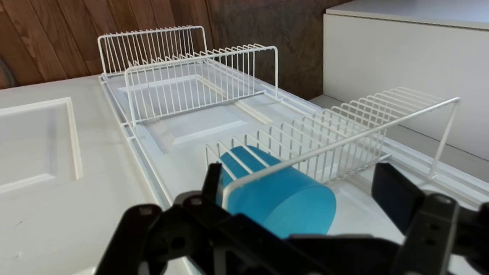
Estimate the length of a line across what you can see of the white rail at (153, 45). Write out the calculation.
True span ≈ 32.5 cm
Edge pixels: (100, 56), (205, 36)
Span in the image = √((205 − 100)² + (56 − 36)²) = 107 px
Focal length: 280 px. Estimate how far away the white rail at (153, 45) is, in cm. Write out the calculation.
Distance from the camera = focal length × true span / span in the image = 280 × 32.5 / 107 = 85.0 cm
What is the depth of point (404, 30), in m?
0.906
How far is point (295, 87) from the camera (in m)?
1.224
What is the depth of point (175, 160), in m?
0.413
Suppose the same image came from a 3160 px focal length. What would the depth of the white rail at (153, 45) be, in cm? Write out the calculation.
Distance from the camera = focal length × true span / span in the image = 3160 × 32.5 / 107 = 959.8 cm
